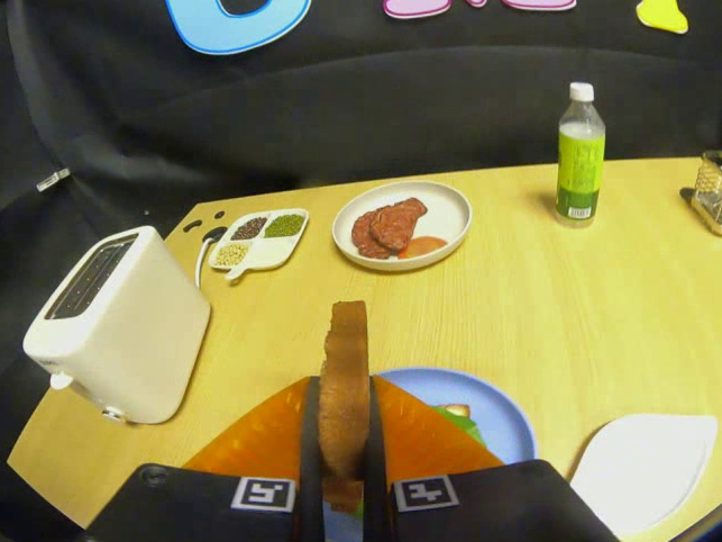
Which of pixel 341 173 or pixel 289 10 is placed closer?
pixel 289 10

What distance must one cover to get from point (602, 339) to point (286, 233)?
1.497 ft

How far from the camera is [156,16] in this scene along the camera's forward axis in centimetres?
47.3

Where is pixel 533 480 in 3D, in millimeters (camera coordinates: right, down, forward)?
(43, 61, 69)

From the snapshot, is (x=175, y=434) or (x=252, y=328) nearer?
(x=175, y=434)

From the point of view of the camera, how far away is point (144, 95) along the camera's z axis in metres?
0.616

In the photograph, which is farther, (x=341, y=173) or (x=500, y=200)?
(x=341, y=173)

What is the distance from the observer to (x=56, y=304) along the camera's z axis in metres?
0.285

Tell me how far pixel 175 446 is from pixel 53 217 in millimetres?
806

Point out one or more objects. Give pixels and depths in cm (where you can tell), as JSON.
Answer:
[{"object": "clear bottle", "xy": [581, 153]}, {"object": "white toaster", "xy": [118, 325], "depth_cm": 28.5}, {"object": "round blue plate", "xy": [489, 405], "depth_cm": 28.5}, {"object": "white tray", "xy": [645, 470]}, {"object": "pale wood-grain table", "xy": [629, 303], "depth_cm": 33.2}]

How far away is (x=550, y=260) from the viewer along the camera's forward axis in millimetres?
416

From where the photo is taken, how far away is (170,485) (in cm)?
6.6

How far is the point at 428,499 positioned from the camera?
0.225ft

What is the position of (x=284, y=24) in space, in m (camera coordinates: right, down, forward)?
(-0.130, -0.487, 0.492)

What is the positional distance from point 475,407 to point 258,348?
243mm

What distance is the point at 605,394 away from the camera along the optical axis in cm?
26.8

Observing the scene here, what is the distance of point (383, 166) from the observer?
69.4cm

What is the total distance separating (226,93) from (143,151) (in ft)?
0.972
